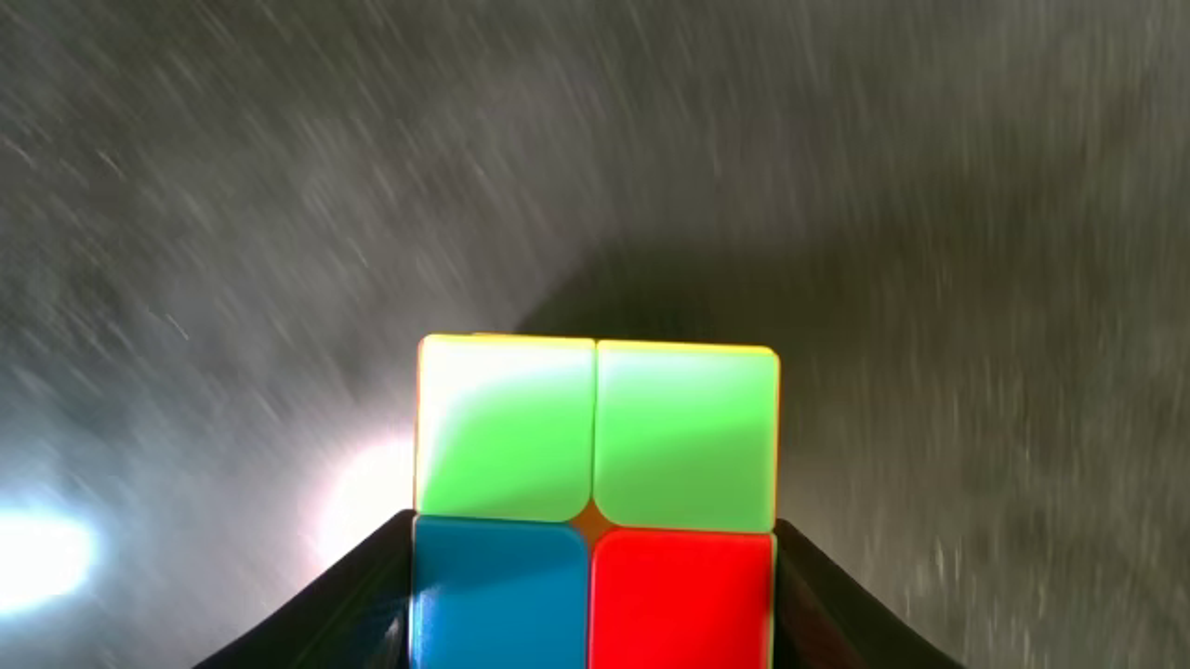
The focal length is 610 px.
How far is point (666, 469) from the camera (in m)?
0.083
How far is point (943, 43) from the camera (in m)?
0.136
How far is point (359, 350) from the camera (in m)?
0.145
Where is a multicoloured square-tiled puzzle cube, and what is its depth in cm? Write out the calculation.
Position in the image: (597, 474)
Opposite edges: (415, 500), (773, 510)
Span in the image = √((773 - 415)² + (510 - 500)²) = 358 px
Actual span ≈ 4.9 cm
Depth = focal length × actual span / span in the image = 610 × 4.9 / 358 = 8.3 cm
